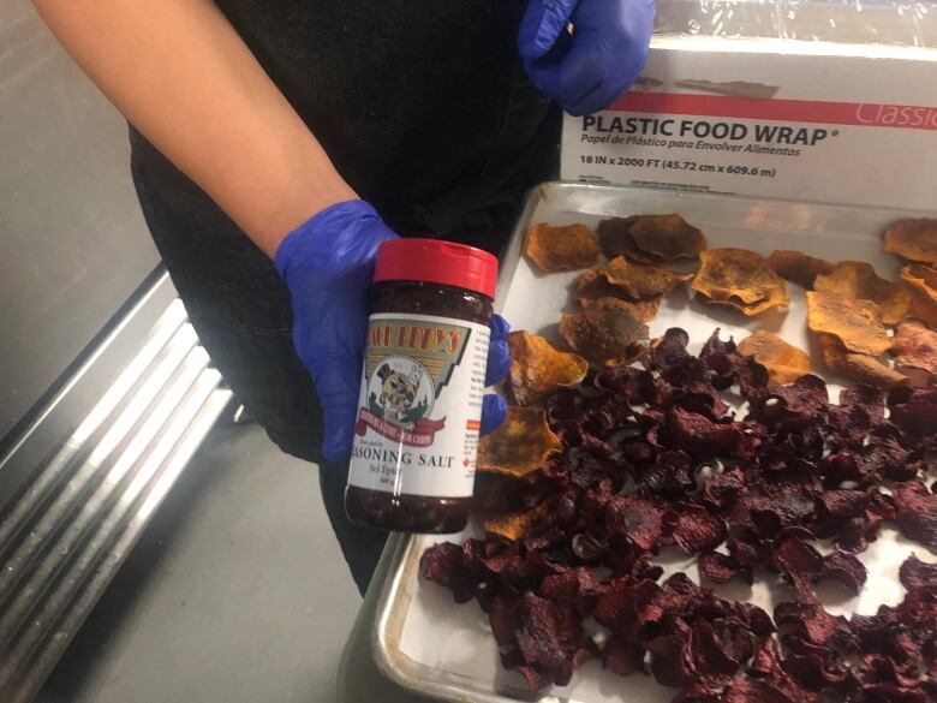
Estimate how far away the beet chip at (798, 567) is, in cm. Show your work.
Edges: (776, 546), (814, 598)
Real size: about 5.2 cm
Size in pixels = sqrt((814 - 776)^2 + (598 - 546)^2) = 64 px
Focal length: about 760 px
Depth = focal length * real size / size in pixels = 760 * 5.2 / 64 = 61.8 cm
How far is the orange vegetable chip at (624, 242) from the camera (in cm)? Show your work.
Edges: (598, 224), (658, 262)
Real size: about 8.3 cm
Size in pixels = sqrt((658 - 598)^2 + (262 - 224)^2) = 71 px
Depth = focal length * real size / size in pixels = 760 * 8.3 / 71 = 88.8 cm
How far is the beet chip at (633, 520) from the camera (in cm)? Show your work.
Edges: (604, 522), (662, 522)
Real size: about 4.8 cm
Size in pixels = 662 - 604 = 58 px
Depth = focal length * real size / size in pixels = 760 * 4.8 / 58 = 62.9 cm
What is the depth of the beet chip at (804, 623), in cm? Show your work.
Edges: (774, 610), (842, 627)
Real size: about 5.3 cm
Size in pixels = sqrt((842 - 774)^2 + (627 - 610)^2) = 70 px
Depth = focal length * real size / size in pixels = 760 * 5.3 / 70 = 57.5 cm
